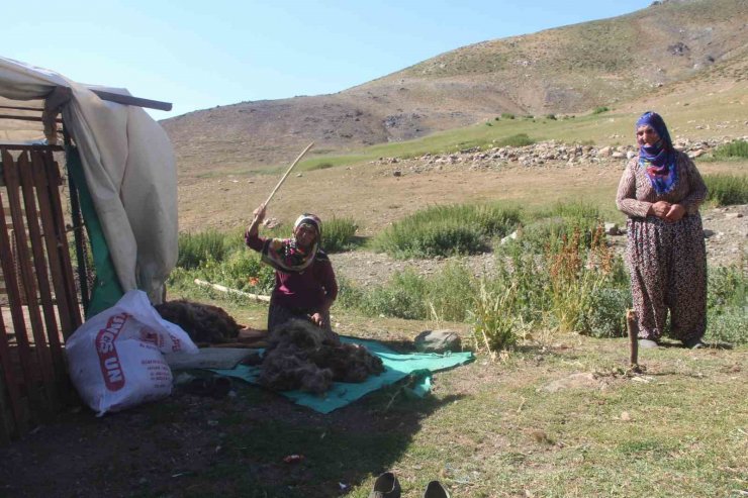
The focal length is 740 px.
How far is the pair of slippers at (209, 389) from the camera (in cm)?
451.2
